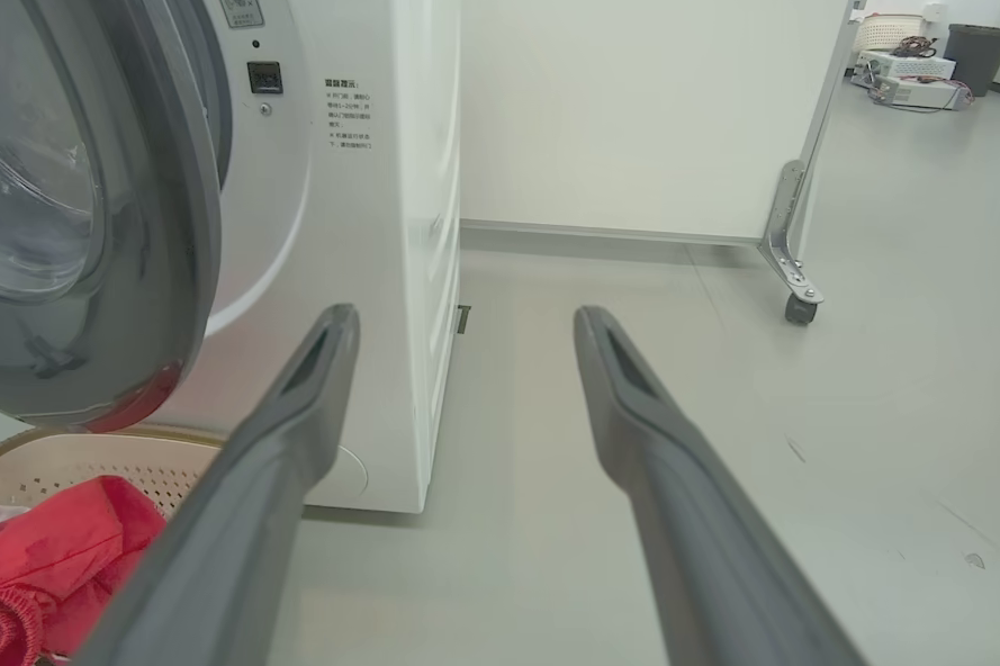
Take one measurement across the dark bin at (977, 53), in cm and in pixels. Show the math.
True span ≈ 22.1 cm
Endpoints: (949, 38), (999, 66)
Span in the image = √((999 − 949)² + (66 − 38)²) = 57 px
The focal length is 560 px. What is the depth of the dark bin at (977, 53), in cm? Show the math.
Depth = focal length × true span / span in the image = 560 × 22.1 / 57 = 217.1 cm
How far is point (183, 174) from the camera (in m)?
0.23
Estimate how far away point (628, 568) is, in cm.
50.8
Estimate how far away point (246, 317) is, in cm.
42.0
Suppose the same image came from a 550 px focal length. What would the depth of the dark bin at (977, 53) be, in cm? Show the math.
Depth = focal length × true span / span in the image = 550 × 22.1 / 57 = 213.2 cm
